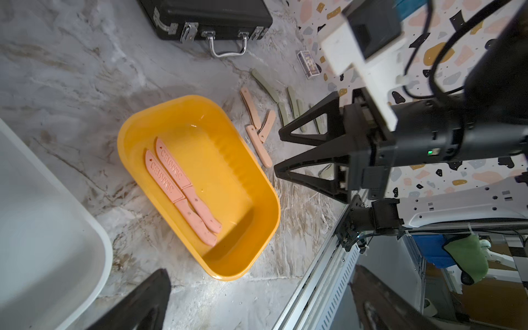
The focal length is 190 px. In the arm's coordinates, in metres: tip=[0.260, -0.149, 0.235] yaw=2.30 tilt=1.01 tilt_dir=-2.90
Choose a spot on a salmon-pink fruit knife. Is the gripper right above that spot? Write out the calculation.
Salmon-pink fruit knife: pixel (154, 167)
Spot straight below the gripper: (166, 260)
Offset right in the picture ≈ -0.039 m
Offset up in the picture ≈ 0.118 m
Picture right, in the arm's axes = (cos(yaw), sin(yaw)) = (cos(2.30), sin(2.30)) = (-0.666, 0.746)
Picture up, in the arm's axes = (-sin(yaw), cos(yaw)) = (-0.746, -0.666)
Move = offset right × picture right + offset up × picture up = -0.039 × (-0.666, 0.746) + 0.118 × (-0.746, -0.666) = (-0.062, -0.108) m
New position = tip + move = (0.260, -0.149) + (-0.062, -0.108) = (0.198, -0.257) m
Distance to move = √((-0.062)² + (-0.108)²) = 0.125 m
Lined up (within 0.02 m)? 0.125 ≥ 0.02, so no
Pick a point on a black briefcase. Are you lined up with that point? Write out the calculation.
Black briefcase: pixel (186, 21)
Spot straight below the gripper: (166, 260)
Offset right in the picture ≈ -0.044 m (measured parallel to the ground, though from here the point appears right of the landing spot)
Offset up in the picture ≈ 0.356 m
Picture right, in the arm's axes = (cos(yaw), sin(yaw)) = (cos(2.30), sin(2.30)) = (-0.666, 0.746)
Picture up, in the arm's axes = (-sin(yaw), cos(yaw)) = (-0.746, -0.666)
Move = offset right × picture right + offset up × picture up = -0.044 × (-0.666, 0.746) + 0.356 × (-0.746, -0.666) = (-0.236, -0.270) m
New position = tip + move = (0.260, -0.149) + (-0.236, -0.270) = (0.024, -0.419) m
Distance to move = √((-0.236)² + (-0.270)²) = 0.359 m
Lined up (within 0.02 m)? 0.359 ≥ 0.02, so no
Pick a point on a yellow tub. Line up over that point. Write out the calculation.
Yellow tub: pixel (191, 124)
Spot straight below the gripper: (166, 260)
Offset right in the picture ≈ 0.000 m
Offset up in the picture ≈ 0.203 m
Picture right, in the arm's axes = (cos(yaw), sin(yaw)) = (cos(2.30), sin(2.30)) = (-0.666, 0.746)
Picture up, in the arm's axes = (-sin(yaw), cos(yaw)) = (-0.746, -0.666)
Move = offset right × picture right + offset up × picture up = 0.000 × (-0.666, 0.746) + 0.203 × (-0.746, -0.666) = (-0.151, -0.135) m
New position = tip + move = (0.260, -0.149) + (-0.151, -0.135) = (0.109, -0.284) m
Distance to move = √((-0.151)² + (-0.135)²) = 0.203 m
Lined up before the move (within 0.02 m)? 0.203 ≥ 0.02, so no
